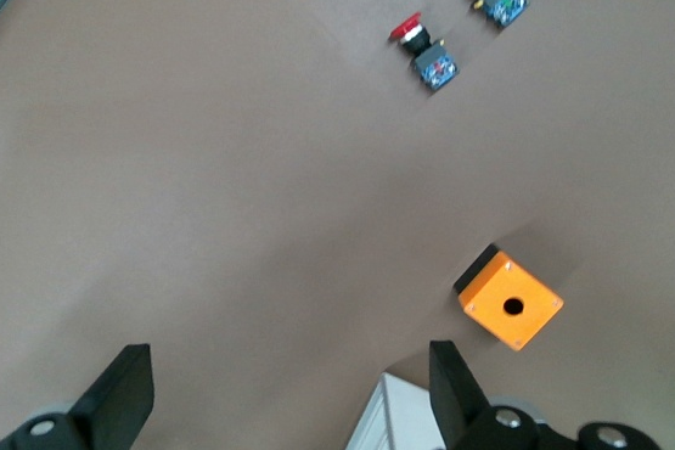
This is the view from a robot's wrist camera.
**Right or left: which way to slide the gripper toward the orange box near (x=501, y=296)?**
right

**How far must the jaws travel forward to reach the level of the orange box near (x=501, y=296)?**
~31.9 centimeters

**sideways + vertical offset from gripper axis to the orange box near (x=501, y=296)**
right by 20.4 centimeters and down by 10.1 centimeters

